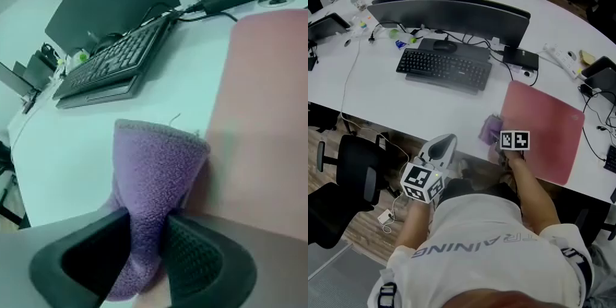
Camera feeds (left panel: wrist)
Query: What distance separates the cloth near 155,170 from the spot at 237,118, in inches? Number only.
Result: 3.5
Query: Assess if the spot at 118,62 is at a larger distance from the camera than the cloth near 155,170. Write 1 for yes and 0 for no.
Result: 1
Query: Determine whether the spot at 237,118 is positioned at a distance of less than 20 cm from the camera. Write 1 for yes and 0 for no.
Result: 1
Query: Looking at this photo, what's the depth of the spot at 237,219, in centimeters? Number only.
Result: 10.1
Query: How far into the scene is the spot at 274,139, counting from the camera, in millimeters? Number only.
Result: 107
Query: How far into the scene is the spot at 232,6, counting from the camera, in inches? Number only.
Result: 8.5
